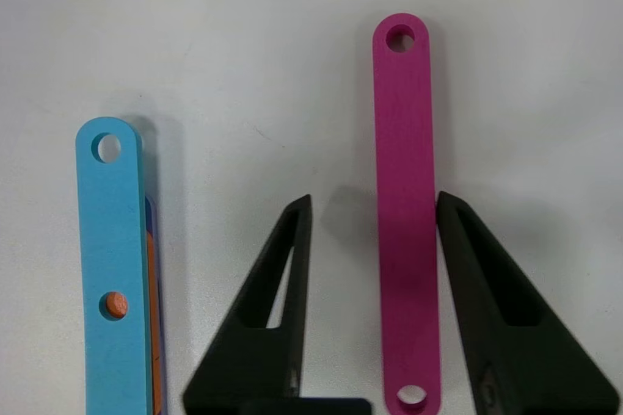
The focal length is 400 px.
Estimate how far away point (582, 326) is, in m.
0.130
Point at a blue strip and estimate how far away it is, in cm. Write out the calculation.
Location: (111, 196)
Endpoints: (81, 276), (146, 274)
Span in the image = √((146 - 81)² + (276 - 274)²) = 65 px
Real span ≈ 2.1 cm
Depth = focal length × real span / span in the image = 400 × 2.1 / 65 = 12.9 cm
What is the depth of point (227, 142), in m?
0.134
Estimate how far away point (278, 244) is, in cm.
11.9
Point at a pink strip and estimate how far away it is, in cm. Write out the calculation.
Location: (402, 68)
Endpoints: (378, 220), (435, 218)
Span in the image = √((435 - 378)² + (220 - 218)²) = 57 px
Real span ≈ 1.8 cm
Depth = focal length × real span / span in the image = 400 × 1.8 / 57 = 12.6 cm
